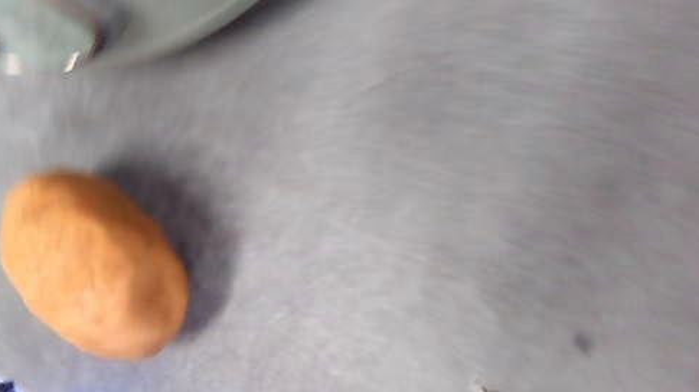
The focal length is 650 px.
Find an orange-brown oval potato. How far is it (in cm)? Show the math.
Pixel: (92, 265)
Edge pixels: (14, 187), (167, 341)
Apparent size = √((167 − 14)² + (341 − 187)²) = 217 px
Physical size ≈ 9.0 cm
Depth = focal length × physical size ÷ apparent size = 650 × 9.0 ÷ 217 = 27.0 cm
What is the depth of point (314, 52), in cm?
27.1
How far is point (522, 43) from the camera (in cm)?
23.9
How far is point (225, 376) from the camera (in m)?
0.278
